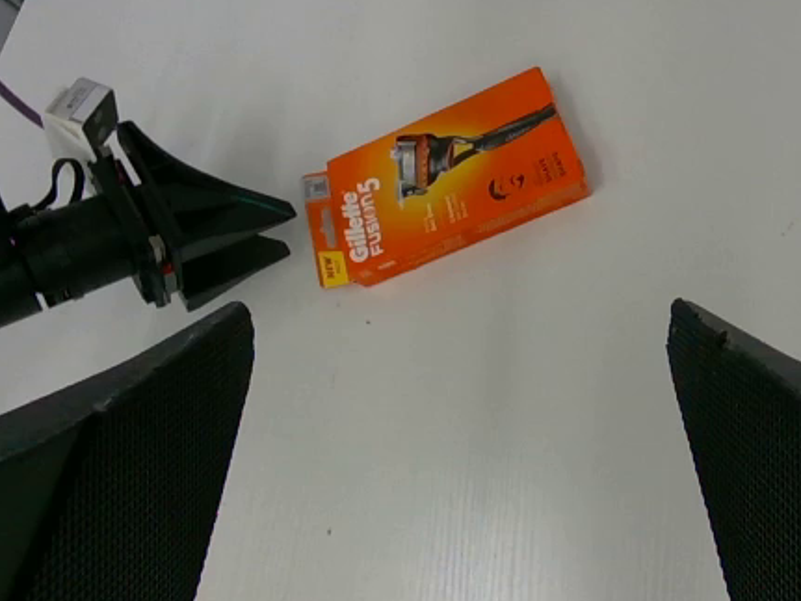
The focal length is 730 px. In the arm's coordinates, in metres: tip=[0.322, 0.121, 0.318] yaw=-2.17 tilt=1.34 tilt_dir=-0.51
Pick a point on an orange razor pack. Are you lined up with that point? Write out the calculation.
Orange razor pack: at (482, 166)
Where the gripper would land, going straight down: (651, 483)
Offset right in the image ~ -0.087 m
Offset up in the image ~ 0.209 m
Image right, in the arm's axes = (cos(yaw), sin(yaw)) = (cos(-2.17), sin(-2.17)) = (-0.564, -0.826)
Image up, in the arm's axes = (-sin(yaw), cos(yaw)) = (0.826, -0.564)
Move = offset right * image right + offset up * image up = -0.087 * (-0.564, -0.826) + 0.209 * (0.826, -0.564) = (0.222, -0.046) m
Goal = tip + move = (0.322, 0.121) + (0.222, -0.046) = (0.544, 0.075) m
Distance to move = sqrt(0.222**2 + (-0.046)**2) = 0.227 m
Lined up (within 0.02 m)? 0.227 >= 0.02, so no
